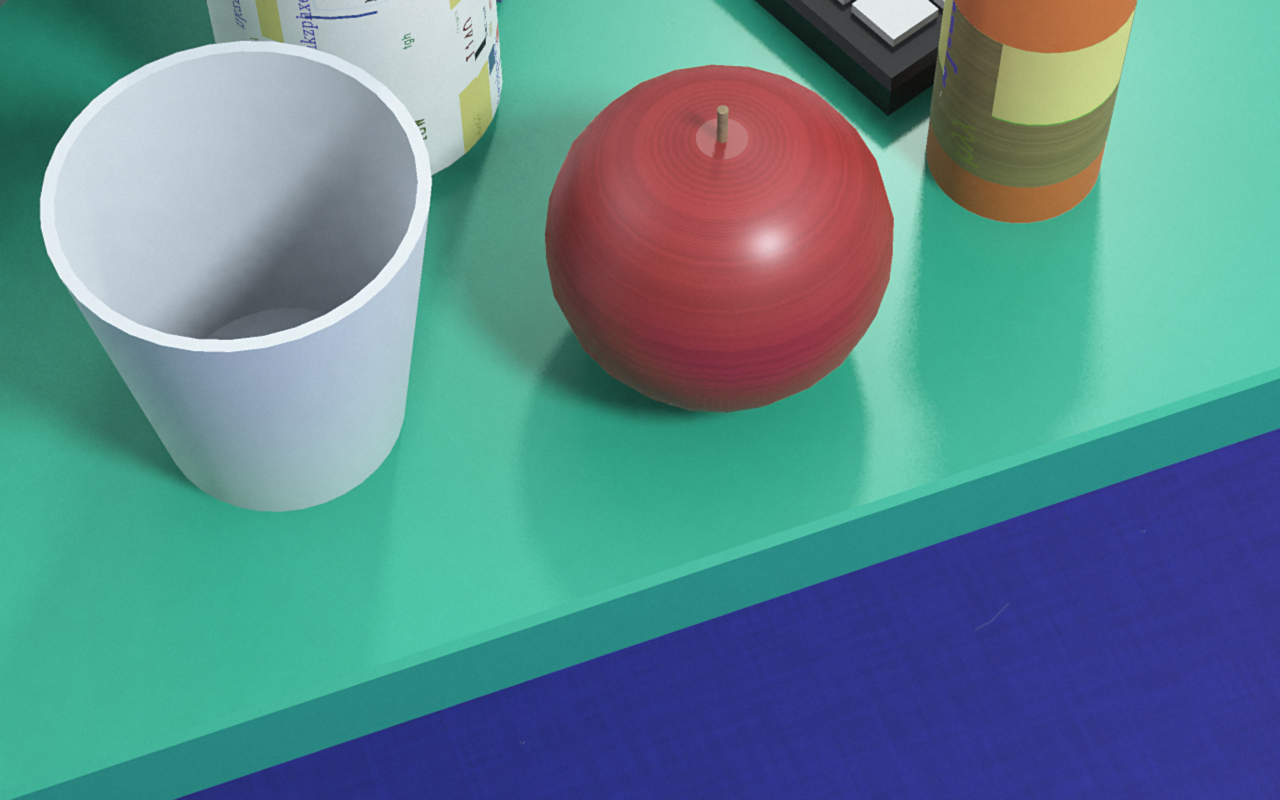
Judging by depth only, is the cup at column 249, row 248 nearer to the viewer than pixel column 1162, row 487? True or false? true
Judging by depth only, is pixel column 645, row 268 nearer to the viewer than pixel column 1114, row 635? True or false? true
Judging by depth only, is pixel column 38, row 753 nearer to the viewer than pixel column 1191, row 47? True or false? true
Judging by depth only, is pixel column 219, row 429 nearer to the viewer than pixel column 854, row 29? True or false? true
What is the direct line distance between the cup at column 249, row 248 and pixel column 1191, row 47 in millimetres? 258 mm
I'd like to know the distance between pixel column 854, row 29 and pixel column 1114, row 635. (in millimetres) 701 mm
